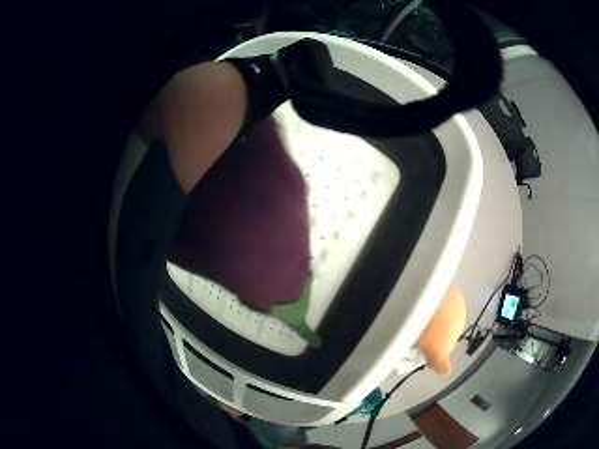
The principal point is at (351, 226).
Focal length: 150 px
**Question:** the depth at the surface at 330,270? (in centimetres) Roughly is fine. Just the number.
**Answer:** 19

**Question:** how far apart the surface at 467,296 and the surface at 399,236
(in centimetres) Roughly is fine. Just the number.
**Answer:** 31

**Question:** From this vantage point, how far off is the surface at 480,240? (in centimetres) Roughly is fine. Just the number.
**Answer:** 29

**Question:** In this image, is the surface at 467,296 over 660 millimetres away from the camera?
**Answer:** nope

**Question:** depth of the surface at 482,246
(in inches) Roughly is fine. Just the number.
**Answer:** 11

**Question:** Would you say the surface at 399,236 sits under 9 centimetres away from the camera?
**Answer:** nope

